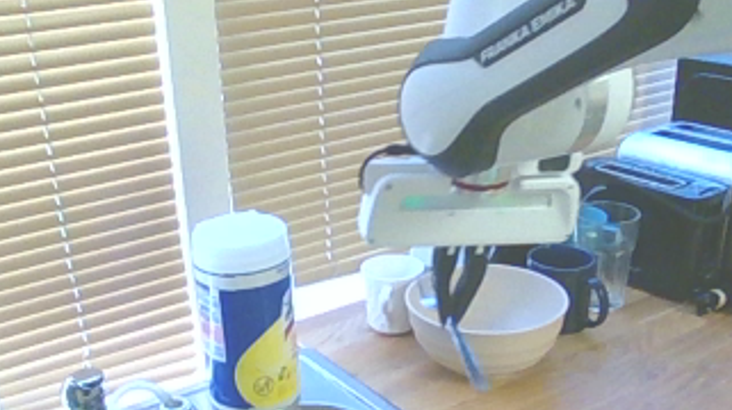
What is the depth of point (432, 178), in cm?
79.2
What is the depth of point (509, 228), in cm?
82.9
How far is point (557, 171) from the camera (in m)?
0.785
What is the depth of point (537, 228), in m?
0.832
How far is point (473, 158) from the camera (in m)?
0.623
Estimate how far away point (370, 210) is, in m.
0.803
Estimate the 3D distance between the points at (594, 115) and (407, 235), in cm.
21.9
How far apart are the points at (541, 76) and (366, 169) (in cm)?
26.6
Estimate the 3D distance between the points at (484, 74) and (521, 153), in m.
0.085
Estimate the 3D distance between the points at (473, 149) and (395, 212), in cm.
19.5
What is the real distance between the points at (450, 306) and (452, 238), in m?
0.083
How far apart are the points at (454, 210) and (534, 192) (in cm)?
7.4
